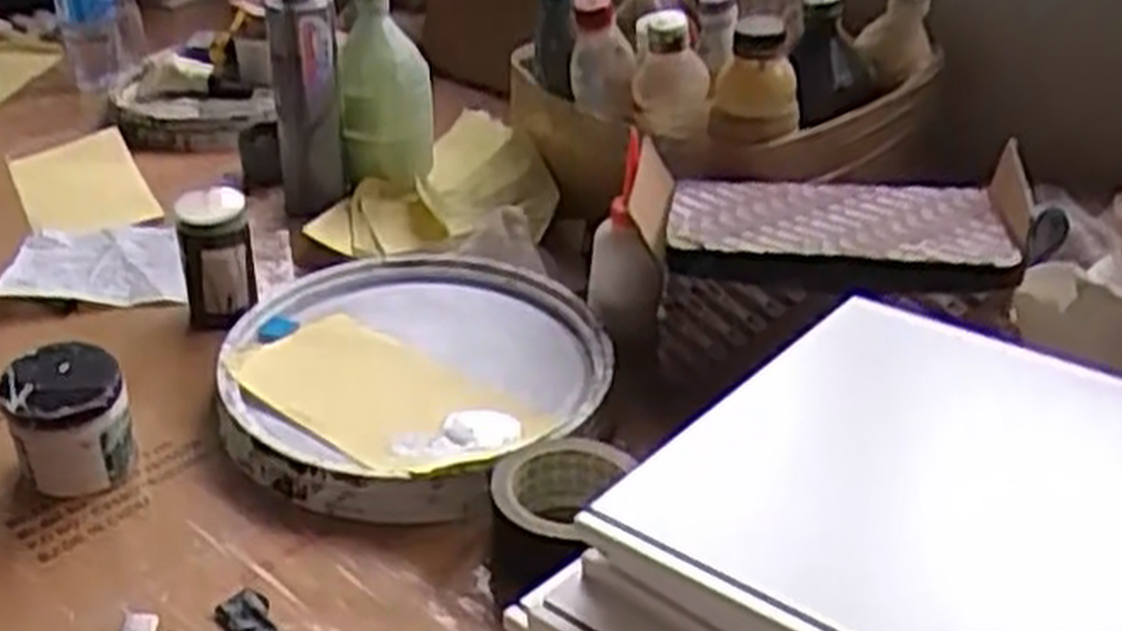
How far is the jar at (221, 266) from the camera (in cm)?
96.4
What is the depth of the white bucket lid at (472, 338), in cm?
89.4
